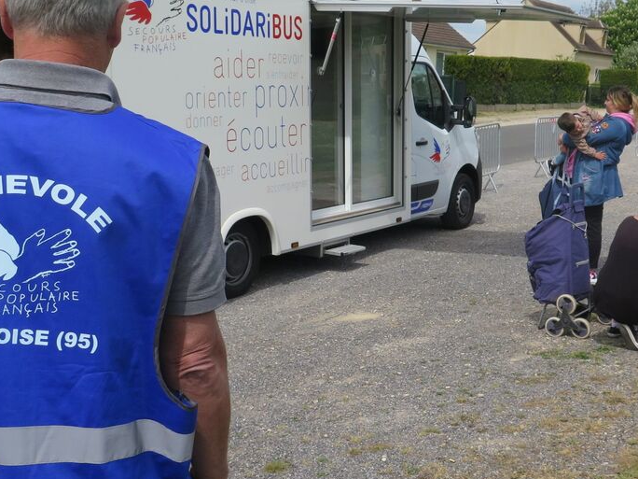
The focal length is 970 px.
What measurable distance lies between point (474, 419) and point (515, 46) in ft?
226

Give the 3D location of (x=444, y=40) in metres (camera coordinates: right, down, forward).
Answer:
(7.24, -11.49, 55.32)

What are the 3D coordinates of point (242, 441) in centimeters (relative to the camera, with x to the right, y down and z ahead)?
(-38, 102, 498)

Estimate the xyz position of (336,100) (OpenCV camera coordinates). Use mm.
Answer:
(171, -1366, 9497)

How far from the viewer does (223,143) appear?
7.80 m

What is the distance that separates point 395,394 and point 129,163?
13.8 ft

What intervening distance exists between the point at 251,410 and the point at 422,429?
990 mm

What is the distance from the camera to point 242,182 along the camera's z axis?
8026 millimetres

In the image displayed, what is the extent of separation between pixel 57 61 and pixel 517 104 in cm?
4465

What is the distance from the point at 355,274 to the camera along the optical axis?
9040mm

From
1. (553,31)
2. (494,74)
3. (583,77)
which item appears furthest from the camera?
(553,31)

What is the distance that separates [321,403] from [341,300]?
259 cm

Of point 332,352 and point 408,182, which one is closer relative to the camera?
point 332,352

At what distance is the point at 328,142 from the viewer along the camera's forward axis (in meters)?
9.43

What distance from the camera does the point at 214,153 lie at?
7687 millimetres

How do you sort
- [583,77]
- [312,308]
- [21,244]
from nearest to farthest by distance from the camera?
[21,244], [312,308], [583,77]

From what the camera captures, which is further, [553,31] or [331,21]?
[553,31]

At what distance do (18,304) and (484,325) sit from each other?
573cm

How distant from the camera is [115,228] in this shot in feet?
5.34

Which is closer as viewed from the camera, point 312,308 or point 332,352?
point 332,352

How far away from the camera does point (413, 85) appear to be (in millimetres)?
10536

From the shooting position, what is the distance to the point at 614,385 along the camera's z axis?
567 centimetres

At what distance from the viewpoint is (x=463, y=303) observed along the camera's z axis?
7759 mm
